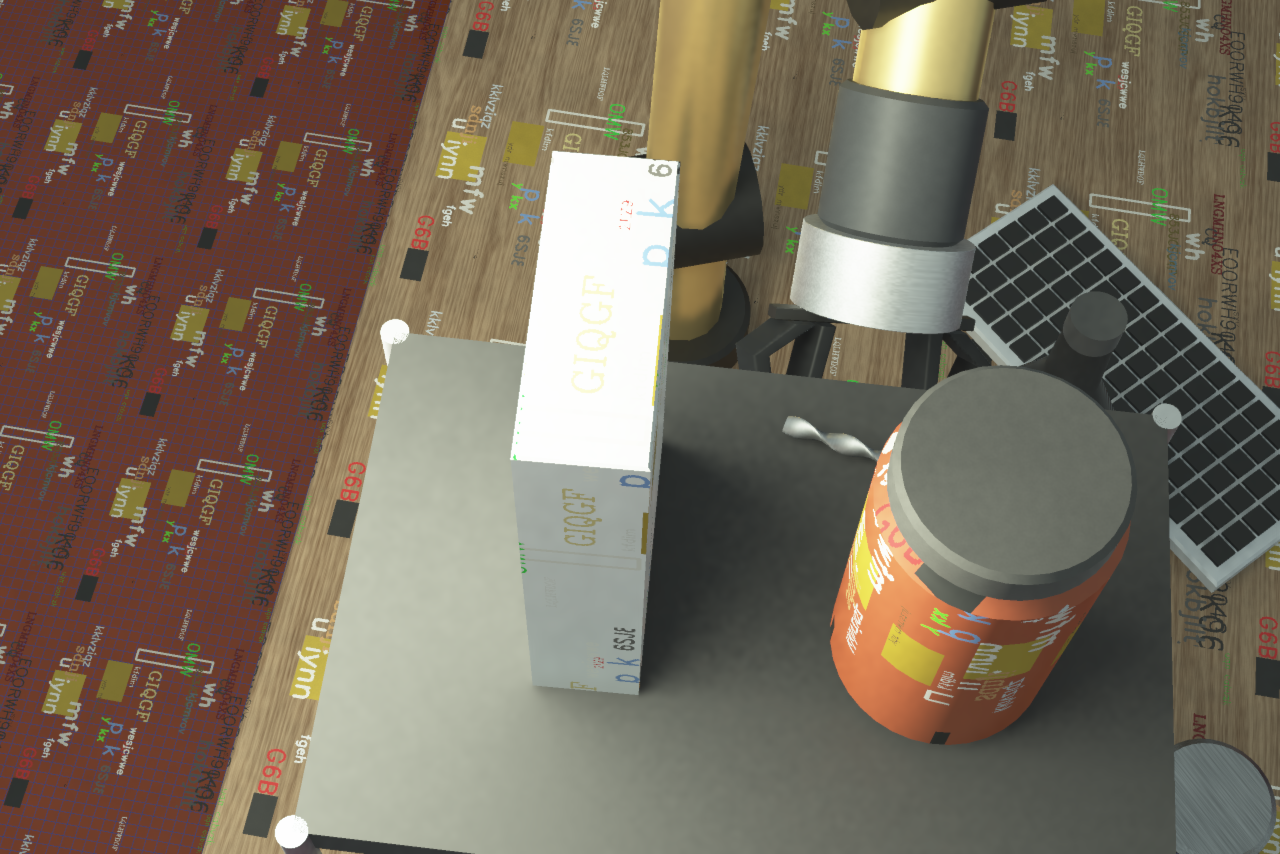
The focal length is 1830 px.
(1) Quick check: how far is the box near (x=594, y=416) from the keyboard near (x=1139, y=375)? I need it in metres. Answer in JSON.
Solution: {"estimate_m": 0.880}
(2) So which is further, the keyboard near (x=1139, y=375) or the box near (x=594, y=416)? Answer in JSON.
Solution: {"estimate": "keyboard"}
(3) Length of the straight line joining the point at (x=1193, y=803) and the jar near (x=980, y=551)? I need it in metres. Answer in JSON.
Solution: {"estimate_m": 0.617}
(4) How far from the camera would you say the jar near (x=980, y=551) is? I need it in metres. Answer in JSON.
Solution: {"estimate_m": 0.486}
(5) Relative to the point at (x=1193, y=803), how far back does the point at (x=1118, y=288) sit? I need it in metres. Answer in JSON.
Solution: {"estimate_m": 0.270}
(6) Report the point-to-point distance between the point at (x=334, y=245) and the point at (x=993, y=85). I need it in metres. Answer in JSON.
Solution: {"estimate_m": 1.062}
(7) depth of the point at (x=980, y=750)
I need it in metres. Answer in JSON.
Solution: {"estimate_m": 0.601}
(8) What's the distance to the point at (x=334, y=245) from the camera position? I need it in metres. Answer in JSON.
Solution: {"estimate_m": 2.246}
